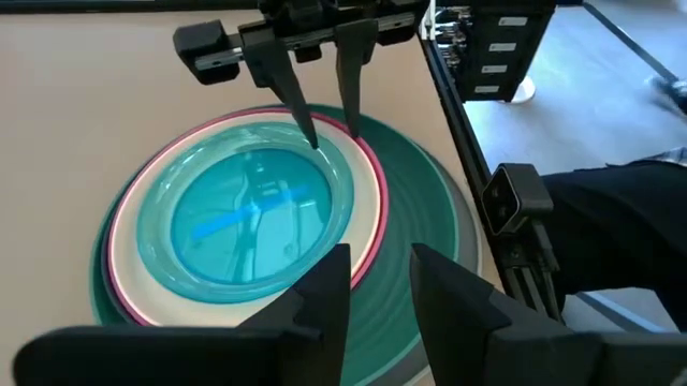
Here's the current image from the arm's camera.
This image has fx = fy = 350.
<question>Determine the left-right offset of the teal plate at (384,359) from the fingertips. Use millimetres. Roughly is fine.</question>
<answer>12 right</answer>
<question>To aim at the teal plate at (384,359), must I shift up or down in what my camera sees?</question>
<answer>down</answer>
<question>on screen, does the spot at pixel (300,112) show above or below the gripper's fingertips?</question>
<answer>Above</answer>
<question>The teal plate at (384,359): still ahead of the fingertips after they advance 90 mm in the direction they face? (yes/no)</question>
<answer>No</answer>
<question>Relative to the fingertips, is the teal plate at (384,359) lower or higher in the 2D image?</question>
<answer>Lower</answer>
